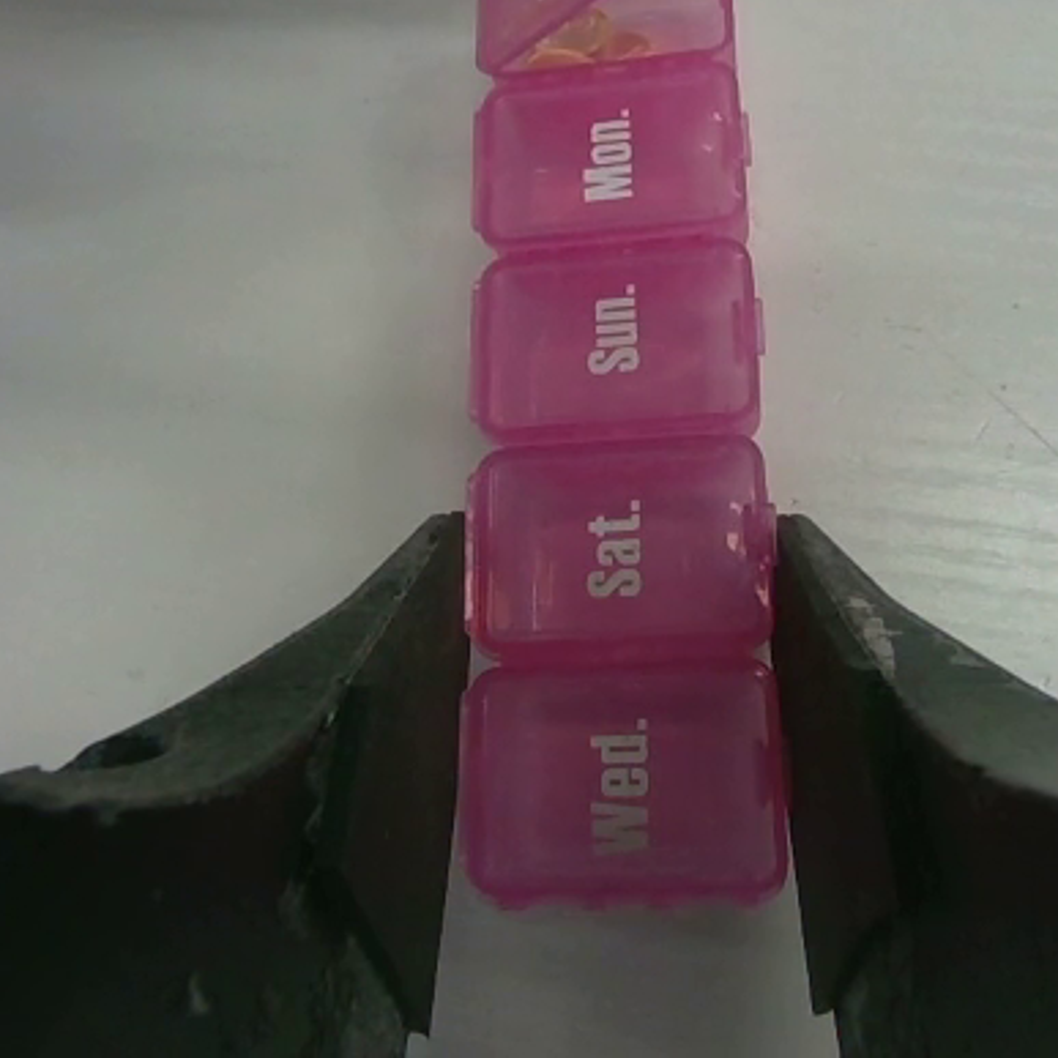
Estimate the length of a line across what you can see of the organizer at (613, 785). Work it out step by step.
Real span ≈ 2.6 cm
Edges: (620, 671), (625, 900)
Span in the image = √((625 − 620)² + (900 − 671)²) = 229 px
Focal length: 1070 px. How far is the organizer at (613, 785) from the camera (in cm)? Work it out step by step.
Distance = focal length × real span / span in the image = 1070 × 2.6 / 229 = 12.1 cm
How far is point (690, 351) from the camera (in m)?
0.142
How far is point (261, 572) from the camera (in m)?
0.167
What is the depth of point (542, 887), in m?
0.124
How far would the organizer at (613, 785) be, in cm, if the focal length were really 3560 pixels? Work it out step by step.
Distance = focal length × real span / span in the image = 3560 × 2.6 / 229 = 40.4 cm
